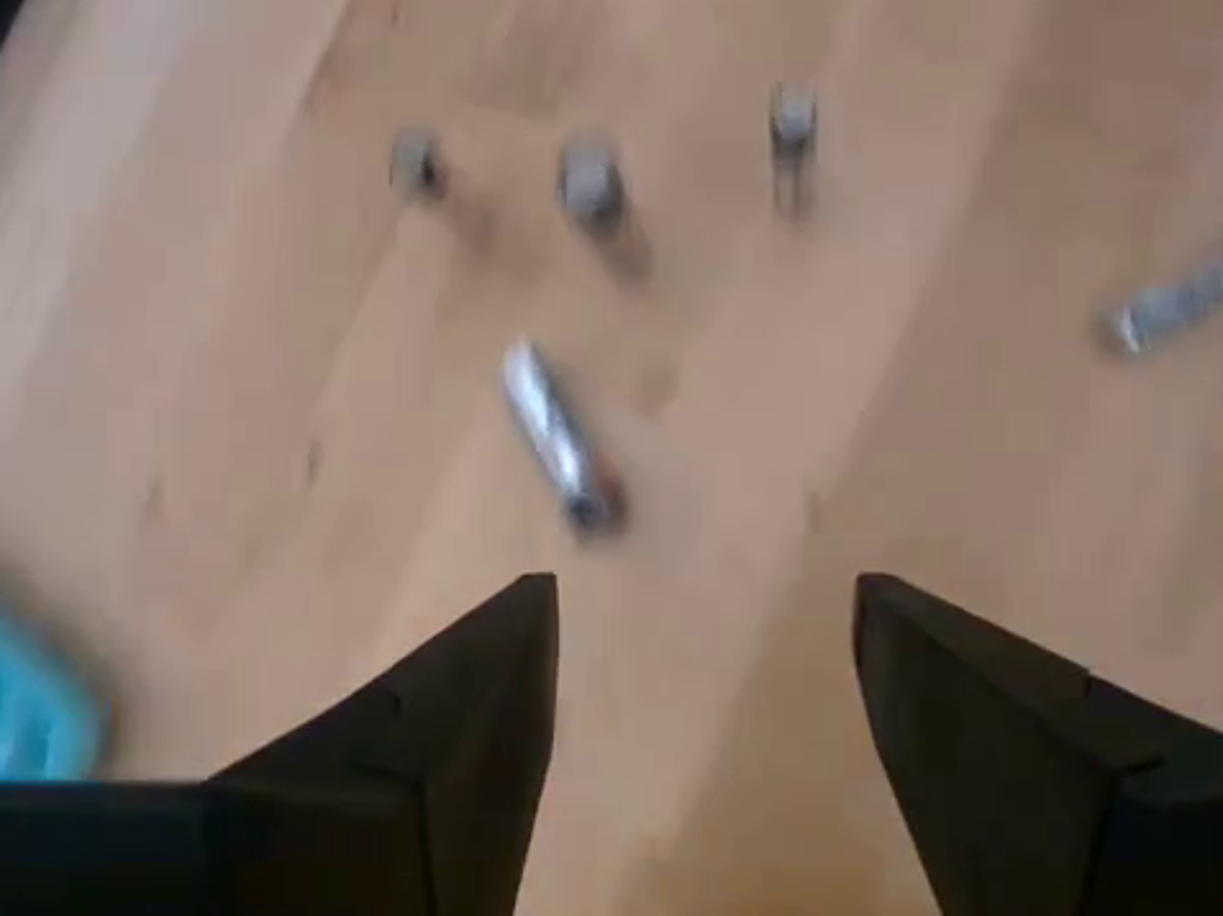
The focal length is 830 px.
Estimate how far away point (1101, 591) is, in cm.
19.9
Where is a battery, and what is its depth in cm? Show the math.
Pixel: (583, 478)
Endpoints: (513, 345), (608, 530)
Apparent size = sqrt((608 - 513)^2 + (530 - 345)^2) = 208 px
Physical size ≈ 5.8 cm
Depth = focal length * physical size / apparent size = 830 * 5.8 / 208 = 23.1 cm
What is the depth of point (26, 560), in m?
0.26
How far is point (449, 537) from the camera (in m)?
0.23
